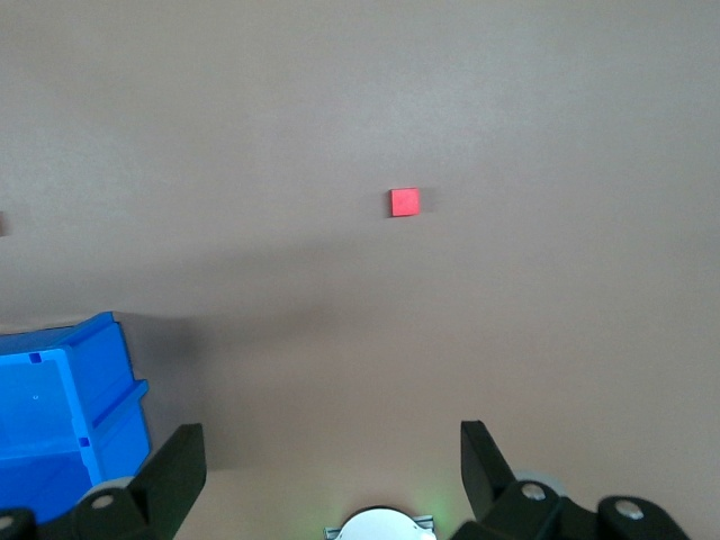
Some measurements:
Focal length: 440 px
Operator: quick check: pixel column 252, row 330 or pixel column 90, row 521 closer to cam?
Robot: Pixel column 90, row 521.
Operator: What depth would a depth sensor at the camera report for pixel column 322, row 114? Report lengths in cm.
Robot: 58.8 centimeters.
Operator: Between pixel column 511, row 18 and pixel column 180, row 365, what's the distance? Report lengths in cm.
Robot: 68.3 centimeters.
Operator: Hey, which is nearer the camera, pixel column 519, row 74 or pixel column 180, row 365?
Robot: Pixel column 519, row 74.
